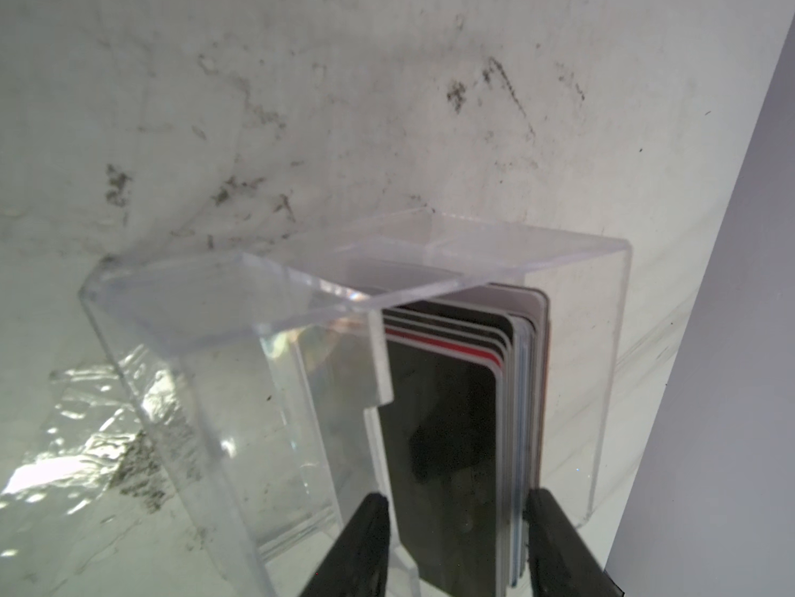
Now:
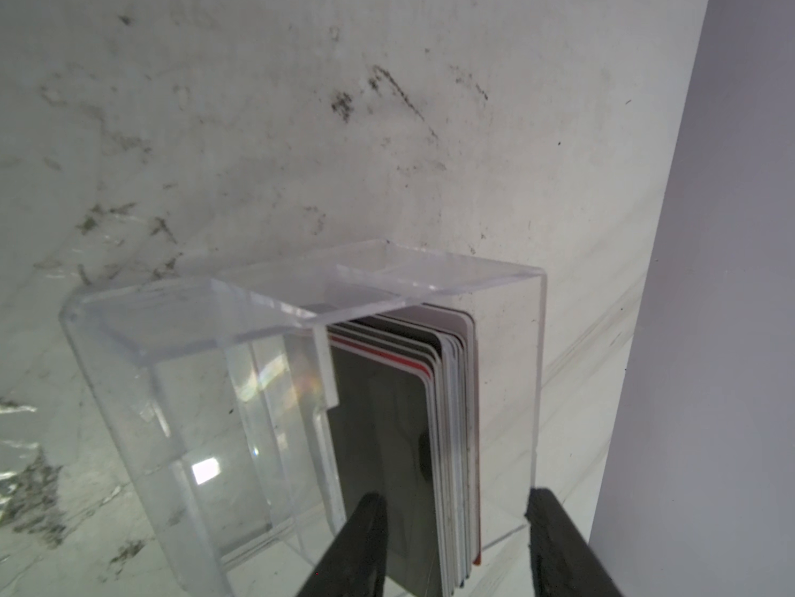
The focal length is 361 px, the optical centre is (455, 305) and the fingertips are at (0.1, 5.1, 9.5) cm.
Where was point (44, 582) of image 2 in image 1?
[140, 545]
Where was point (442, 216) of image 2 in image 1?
[528, 215]
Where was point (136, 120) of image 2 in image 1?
[276, 95]
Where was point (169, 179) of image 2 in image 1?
[297, 157]
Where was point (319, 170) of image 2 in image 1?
[427, 159]
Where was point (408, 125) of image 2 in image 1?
[511, 120]
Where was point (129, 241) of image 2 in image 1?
[254, 216]
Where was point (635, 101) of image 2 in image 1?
[714, 113]
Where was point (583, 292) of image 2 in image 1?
[640, 303]
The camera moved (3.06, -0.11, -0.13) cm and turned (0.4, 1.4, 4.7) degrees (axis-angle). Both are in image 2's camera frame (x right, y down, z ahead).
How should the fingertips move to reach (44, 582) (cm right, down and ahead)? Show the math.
Same point in image 1: (140, 545)
Lens distortion: small
Without the rotation = (140, 545) rotated by (-0.4, -1.4, -4.7) degrees = (144, 580)
Shift in x = 144 − 44 = 100 px
Pixels from centre = 144 − 455 = -311 px
Depth = (focal length × move right − pixels from centre × move ahead) / shift = (361 × 3.06 − (-311) × (-0.13)) / 100 = (1104.66 − 40.43) / 100 = 1064.23 / 100 = 10.6 cm
Right of the camera ≈ -12.1 cm
Down from the camera ≈ 7.6 cm
Offset = (right, down, depth) − fingertips = (-12.1, 7.6, 10.6) − (0.1, 5.1, 9.5) = (-12.2, 2.5, 1.1) cm
Is that point where the fingertips would close? no
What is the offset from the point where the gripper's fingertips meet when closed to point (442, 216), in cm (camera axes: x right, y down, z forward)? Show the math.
Same point in image 1: (528, 215)
Lens distortion: small
Without the rotation = (528, 215) rotated by (-0.4, -1.4, -4.7) degrees = (511, 213)
Shift in x = 511 − 442 = 69 px
Pixels from centre = 511 − 455 = 56 px
Depth = (focal length × move right − pixels from centre × move ahead) / shift = (361 × 3.06 − 56 × (-0.13)) / 69 = (1104.66 − (-7.28)) / 69 = 1111.94 / 69 = 16.1 cm
Right of the camera ≈ -0.6 cm
Down from the camera ≈ -3.7 cm
Offset = (right, down, depth) − fingertips = (-0.6, -3.7, 16.1) − (0.1, 5.1, 9.5) = (-0.7, -8.8, 6.6) cm
Is that point where the fingertips would close? no
